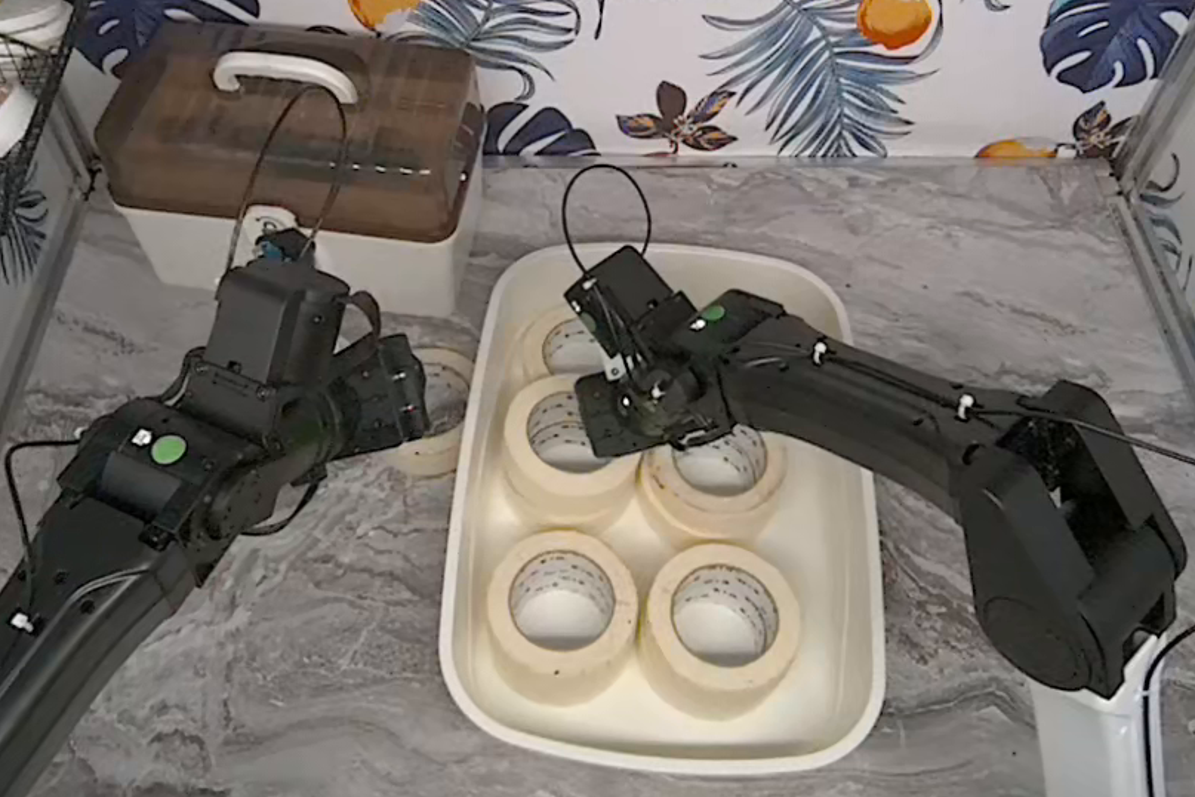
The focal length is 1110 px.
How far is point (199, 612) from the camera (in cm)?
91.1
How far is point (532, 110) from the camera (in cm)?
121.9
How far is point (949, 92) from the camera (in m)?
1.19
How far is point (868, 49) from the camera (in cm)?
114.9
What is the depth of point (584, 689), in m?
0.87
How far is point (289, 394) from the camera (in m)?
0.59
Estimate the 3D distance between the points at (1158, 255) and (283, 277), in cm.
102.9
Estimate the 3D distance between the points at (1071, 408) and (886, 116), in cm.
72.8
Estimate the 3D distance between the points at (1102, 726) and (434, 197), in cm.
63.6
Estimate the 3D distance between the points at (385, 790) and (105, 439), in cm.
44.1
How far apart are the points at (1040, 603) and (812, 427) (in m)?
0.15
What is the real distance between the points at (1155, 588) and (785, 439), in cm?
20.3
